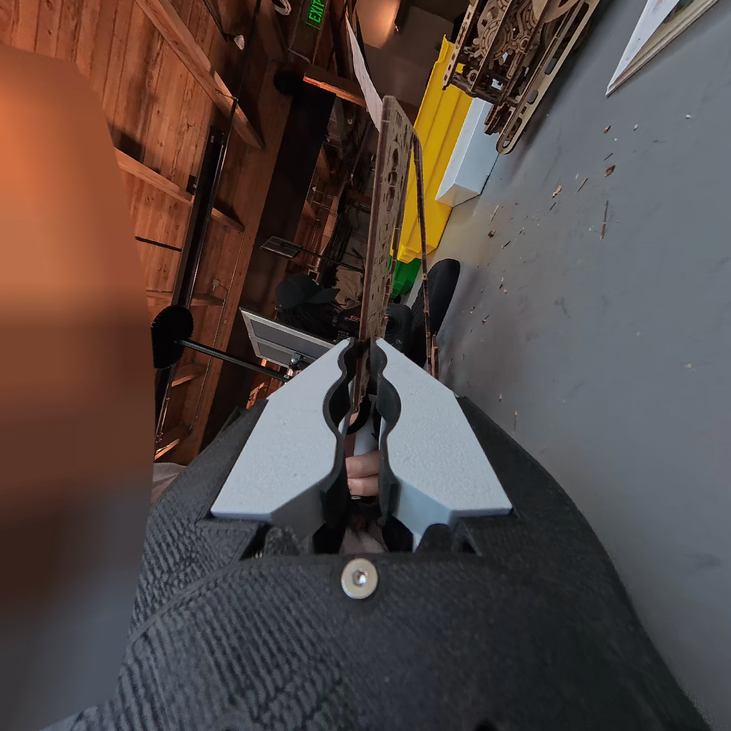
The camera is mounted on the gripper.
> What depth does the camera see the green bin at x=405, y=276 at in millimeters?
772
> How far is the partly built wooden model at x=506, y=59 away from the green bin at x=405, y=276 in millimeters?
542
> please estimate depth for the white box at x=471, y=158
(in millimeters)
328
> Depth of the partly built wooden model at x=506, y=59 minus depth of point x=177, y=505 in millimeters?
164
